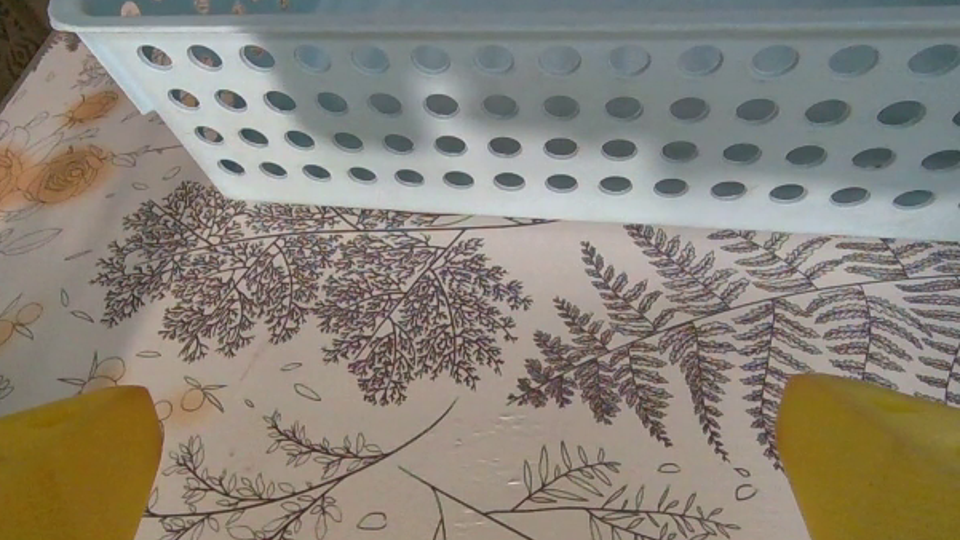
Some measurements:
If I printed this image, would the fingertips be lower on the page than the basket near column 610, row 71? Yes.
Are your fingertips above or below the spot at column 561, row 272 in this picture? Below.
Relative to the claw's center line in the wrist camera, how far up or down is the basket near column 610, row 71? Up: 35 millimetres.
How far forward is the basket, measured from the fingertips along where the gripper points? About 64 millimetres.
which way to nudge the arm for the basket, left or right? Right.
